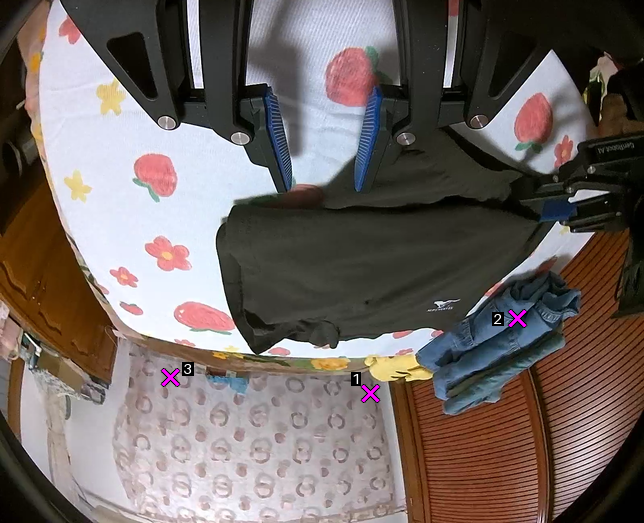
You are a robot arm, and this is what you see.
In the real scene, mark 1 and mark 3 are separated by 66.4 inches, point to point.
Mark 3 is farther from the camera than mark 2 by 46.9 inches.
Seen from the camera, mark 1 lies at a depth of 76.9 inches.
